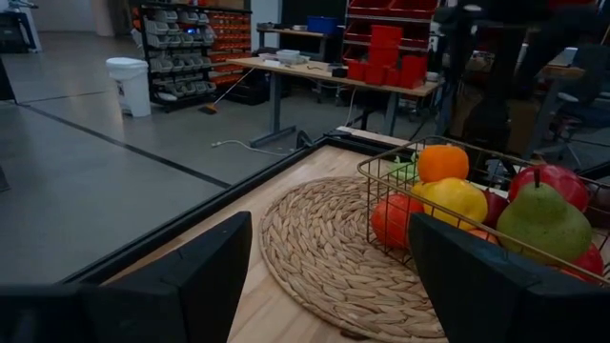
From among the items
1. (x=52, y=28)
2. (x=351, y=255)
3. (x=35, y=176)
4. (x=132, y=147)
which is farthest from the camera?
(x=52, y=28)

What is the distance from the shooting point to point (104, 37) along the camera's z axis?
615.1 centimetres

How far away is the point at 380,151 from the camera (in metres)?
0.791

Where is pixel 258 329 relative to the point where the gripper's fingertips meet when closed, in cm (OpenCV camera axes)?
(-6.2, 14.7, 21.9)

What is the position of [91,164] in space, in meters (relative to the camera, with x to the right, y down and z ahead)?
(-1.777, -0.082, 2.527)

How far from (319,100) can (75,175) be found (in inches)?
130.46

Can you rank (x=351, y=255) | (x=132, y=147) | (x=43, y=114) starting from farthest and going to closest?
(x=43, y=114)
(x=132, y=147)
(x=351, y=255)

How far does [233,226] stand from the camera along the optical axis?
9.1cm

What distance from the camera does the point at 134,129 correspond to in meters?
3.301

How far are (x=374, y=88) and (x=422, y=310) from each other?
2.062 metres

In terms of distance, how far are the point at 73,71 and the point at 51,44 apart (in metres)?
1.536

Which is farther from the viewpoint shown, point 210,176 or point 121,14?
point 121,14

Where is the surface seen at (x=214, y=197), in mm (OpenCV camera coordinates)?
(-158, 40, 531)

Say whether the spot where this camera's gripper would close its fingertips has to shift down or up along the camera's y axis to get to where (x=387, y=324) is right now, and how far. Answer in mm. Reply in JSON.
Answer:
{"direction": "down", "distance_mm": 144}

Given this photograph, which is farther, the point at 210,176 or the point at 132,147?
the point at 132,147

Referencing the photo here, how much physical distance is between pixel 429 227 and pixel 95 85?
5653 mm

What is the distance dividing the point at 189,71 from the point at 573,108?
14.481ft

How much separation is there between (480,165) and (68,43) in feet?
25.210

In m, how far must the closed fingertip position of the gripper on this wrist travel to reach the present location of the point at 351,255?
0.337

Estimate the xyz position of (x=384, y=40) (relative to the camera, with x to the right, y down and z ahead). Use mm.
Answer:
(539, -931, 2136)

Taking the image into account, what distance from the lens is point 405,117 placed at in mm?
3726

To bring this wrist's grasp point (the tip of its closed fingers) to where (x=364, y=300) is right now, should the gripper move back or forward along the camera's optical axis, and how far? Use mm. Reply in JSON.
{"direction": "forward", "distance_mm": 250}

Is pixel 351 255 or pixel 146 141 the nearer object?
pixel 351 255

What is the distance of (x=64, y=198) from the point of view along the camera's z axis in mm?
2059

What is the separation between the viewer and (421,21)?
3494 mm

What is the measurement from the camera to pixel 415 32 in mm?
3604

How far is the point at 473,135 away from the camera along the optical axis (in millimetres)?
651
